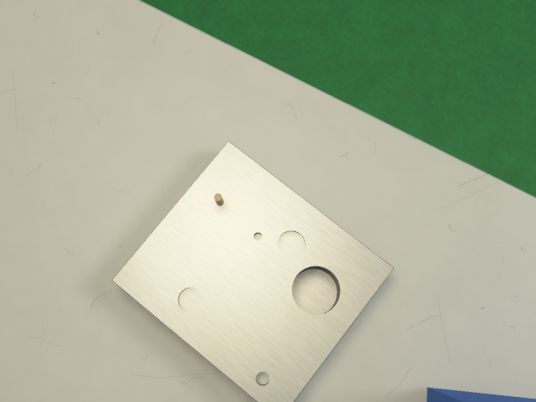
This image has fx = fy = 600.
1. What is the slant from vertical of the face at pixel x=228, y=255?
90°
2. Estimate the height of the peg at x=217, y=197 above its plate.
0.02 m
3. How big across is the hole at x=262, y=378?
0.01 m
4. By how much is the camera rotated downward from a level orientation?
78°
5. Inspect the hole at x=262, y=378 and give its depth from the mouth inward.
0.01 m
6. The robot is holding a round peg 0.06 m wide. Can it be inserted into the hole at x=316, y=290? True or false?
False
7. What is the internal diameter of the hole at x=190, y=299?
0.02 m
